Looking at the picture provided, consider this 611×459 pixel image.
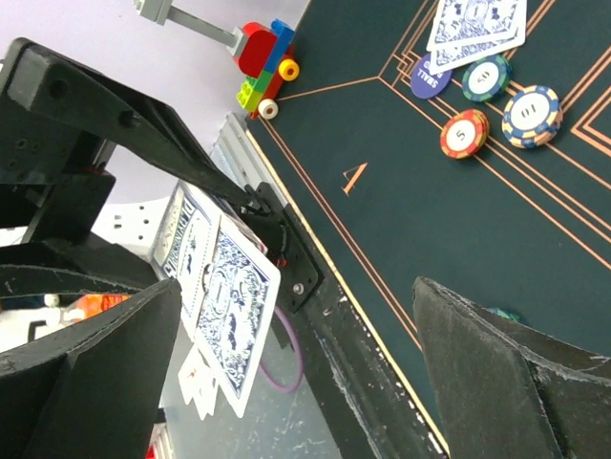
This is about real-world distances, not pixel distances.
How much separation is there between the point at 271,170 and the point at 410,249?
0.919 feet

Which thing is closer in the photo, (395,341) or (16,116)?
(16,116)

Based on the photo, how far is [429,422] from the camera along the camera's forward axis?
0.37 metres

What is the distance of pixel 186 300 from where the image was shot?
0.681ft

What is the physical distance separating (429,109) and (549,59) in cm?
11.0

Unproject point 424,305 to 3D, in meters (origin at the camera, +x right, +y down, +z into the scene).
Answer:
(0.038, 0.024, 0.133)

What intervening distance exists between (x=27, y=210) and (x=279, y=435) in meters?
0.42

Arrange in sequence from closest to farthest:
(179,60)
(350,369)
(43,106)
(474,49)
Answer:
(43,106), (474,49), (350,369), (179,60)

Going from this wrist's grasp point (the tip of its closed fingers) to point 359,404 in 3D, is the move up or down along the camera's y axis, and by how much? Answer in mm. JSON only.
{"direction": "down", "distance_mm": 152}

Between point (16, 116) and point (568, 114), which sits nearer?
point (16, 116)

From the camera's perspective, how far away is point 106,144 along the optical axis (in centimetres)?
22.8

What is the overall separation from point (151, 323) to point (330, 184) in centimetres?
40.8

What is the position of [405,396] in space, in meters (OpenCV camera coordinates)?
(0.093, 0.156, 0.387)

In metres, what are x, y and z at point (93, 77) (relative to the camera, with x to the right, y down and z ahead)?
(-0.095, -0.068, 0.183)

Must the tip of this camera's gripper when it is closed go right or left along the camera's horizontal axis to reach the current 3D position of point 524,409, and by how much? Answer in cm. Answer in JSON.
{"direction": "right", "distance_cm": 4.4}

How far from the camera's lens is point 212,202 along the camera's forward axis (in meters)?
0.20

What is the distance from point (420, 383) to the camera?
378 millimetres

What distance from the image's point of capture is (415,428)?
37.4 centimetres

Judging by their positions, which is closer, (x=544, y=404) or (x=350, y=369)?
(x=544, y=404)

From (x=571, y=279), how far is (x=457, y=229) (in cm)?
9.9

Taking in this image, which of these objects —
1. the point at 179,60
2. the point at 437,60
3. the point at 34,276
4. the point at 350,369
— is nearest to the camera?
the point at 34,276

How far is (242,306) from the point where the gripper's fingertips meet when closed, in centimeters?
2.9

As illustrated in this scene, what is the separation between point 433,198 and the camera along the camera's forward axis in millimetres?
394

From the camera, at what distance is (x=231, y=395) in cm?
16.5

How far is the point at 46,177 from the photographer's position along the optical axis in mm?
192

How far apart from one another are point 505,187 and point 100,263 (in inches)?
11.98

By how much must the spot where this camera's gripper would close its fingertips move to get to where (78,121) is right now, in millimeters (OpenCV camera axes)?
(-90, -73, 22)
